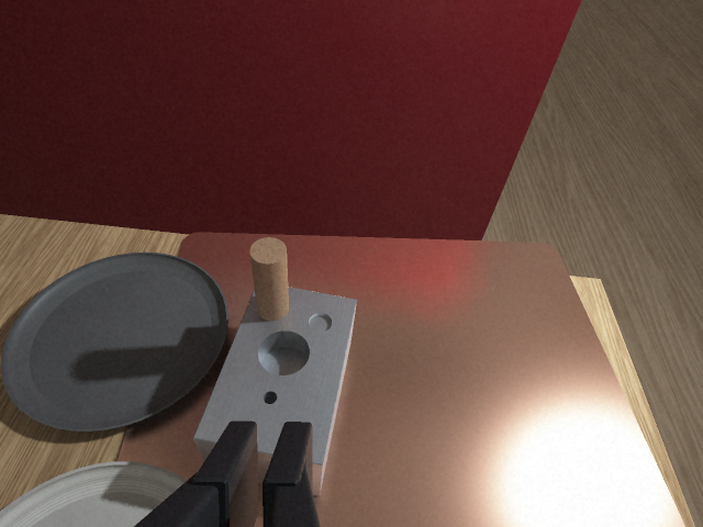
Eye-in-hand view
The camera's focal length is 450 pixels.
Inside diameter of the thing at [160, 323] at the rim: 158 millimeters
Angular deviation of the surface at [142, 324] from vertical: 90 degrees
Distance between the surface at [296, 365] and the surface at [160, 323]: 131 millimeters
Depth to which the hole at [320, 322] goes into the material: 3 millimeters
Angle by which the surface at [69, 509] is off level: 1 degree
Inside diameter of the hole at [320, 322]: 16 millimeters
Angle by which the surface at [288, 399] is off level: 0 degrees
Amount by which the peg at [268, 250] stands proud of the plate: 59 millimeters
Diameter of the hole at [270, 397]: 8 millimeters
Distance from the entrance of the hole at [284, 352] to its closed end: 20 millimeters
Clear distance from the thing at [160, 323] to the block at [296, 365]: 21 millimeters
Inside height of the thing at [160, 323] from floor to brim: 9 millimeters
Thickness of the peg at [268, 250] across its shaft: 22 millimeters
